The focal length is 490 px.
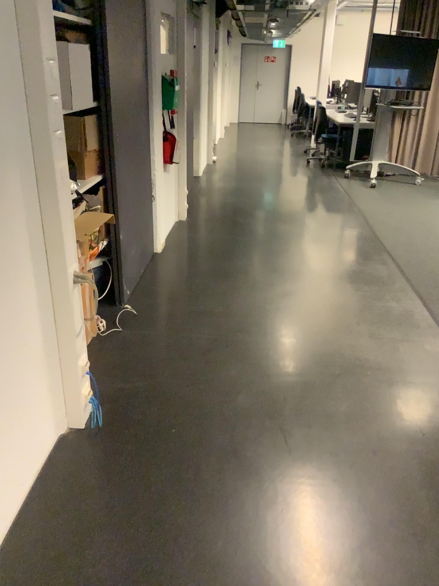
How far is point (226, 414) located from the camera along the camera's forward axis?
224 cm

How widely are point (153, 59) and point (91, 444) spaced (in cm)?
263

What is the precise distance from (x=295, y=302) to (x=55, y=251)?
193cm

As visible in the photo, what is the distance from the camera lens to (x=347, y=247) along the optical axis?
4.42 meters

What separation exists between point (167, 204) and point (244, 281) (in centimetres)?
119

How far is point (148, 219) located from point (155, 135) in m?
0.68

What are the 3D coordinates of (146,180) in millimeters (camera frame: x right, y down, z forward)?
(-485, -710, 3266)

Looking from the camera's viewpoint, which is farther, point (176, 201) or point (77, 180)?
point (176, 201)

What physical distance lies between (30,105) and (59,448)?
1.32m

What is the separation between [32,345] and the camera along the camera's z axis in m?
1.76

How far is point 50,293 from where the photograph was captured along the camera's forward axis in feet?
5.99

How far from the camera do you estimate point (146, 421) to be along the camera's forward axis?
2.18m

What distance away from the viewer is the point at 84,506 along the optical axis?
175 centimetres

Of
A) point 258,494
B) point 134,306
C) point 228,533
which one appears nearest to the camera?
point 228,533

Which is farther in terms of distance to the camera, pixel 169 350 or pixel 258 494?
pixel 169 350

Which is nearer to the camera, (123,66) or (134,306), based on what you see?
(123,66)

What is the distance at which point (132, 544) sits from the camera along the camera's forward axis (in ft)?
5.31

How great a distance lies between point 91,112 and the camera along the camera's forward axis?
2.41m

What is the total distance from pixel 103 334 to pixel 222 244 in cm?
185

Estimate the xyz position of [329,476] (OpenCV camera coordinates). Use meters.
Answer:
(0.43, 0.74, 1.90)

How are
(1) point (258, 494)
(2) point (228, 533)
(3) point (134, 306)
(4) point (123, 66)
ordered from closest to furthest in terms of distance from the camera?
(2) point (228, 533) < (1) point (258, 494) < (4) point (123, 66) < (3) point (134, 306)

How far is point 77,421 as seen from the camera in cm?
210

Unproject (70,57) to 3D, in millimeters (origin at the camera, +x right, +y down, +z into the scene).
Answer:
(-675, -1048, 2223)
